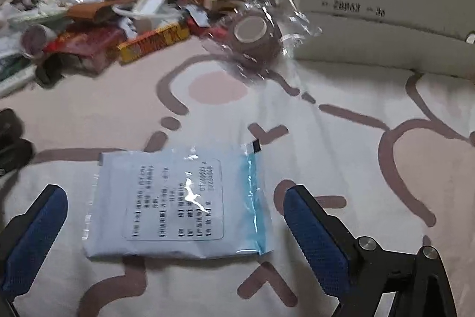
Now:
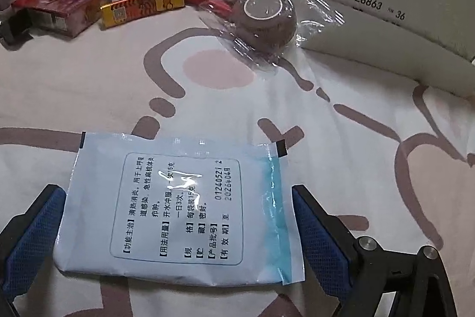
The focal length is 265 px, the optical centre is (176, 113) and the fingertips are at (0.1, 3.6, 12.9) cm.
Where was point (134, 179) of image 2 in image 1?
[138, 182]
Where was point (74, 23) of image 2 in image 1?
[98, 62]
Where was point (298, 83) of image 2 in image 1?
[286, 91]
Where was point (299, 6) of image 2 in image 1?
[284, 23]
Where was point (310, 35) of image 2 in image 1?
[294, 48]
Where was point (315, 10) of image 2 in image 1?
[297, 25]
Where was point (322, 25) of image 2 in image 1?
[303, 37]
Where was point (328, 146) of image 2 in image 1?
[311, 142]
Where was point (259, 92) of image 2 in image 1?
[251, 103]
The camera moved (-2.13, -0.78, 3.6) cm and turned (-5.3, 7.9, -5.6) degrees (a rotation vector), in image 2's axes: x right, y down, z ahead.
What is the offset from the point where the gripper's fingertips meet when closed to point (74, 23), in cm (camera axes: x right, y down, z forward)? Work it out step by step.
Match in image 1: (98, 62)
Lens distortion: too large to triangulate
Depth by eye ≈ 18.9 cm
Right of the camera ≈ -8.1 cm
Down from the camera ≈ -7.1 cm
Offset = (right, down, depth) - fingertips = (-8.1, -7.1, 18.9) - (0.1, 3.6, 12.9) = (-8.2, -10.7, 6.0) cm
Is that point where the fingertips would close? no
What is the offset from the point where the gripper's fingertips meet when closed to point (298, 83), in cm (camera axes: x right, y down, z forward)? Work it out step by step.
Match in image 1: (286, 91)
Lens distortion: noticeable, but triangulation still works here
With the camera's turn undone = (286, 91) rotated by (5.3, -7.9, 5.6) degrees = (249, 76)
Disparity in x = 249 - 298 = -49 px
Pixels from centre = 249 - 176 = 73 px
Depth = (focal length × move right - pixels from centre × move ahead) / disparity = (265 × (-2.13) - 73 × 3.6) / (-49) = (-564.45 - 262.8) / (-49) = -827.25 / (-49) = 16.9 cm
Right of the camera ≈ 8.4 cm
Down from the camera ≈ -2.0 cm
Offset = (right, down, depth) - fingertips = (8.4, -2.0, 16.9) - (0.1, 3.6, 12.9) = (8.3, -5.6, 4.0) cm
Is that point where the fingertips would close? no
